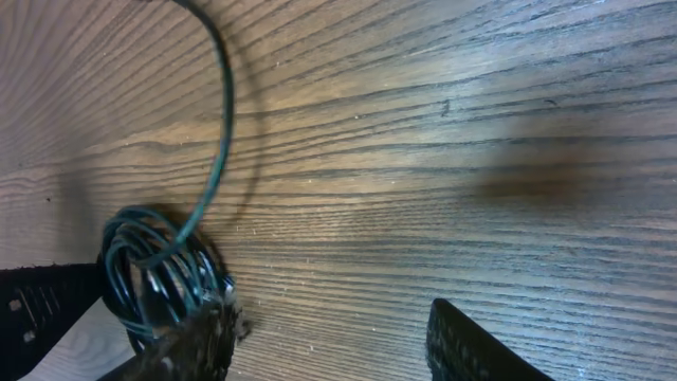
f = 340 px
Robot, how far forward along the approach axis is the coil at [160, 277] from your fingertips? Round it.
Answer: Approximately 10cm.
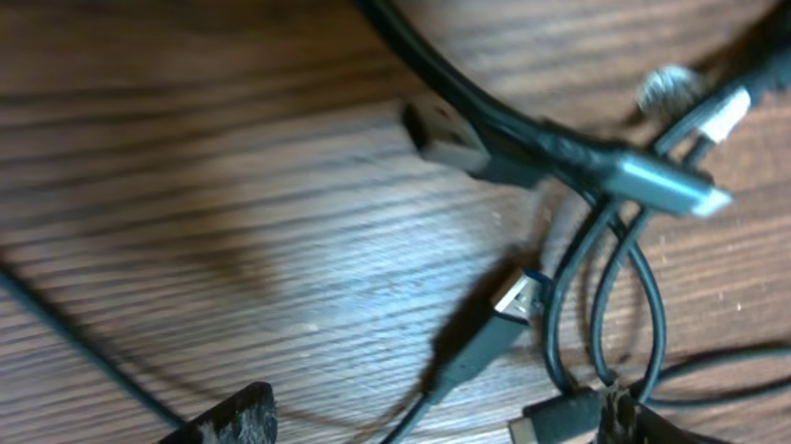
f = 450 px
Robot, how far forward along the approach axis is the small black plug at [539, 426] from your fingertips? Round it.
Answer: Approximately 3cm.
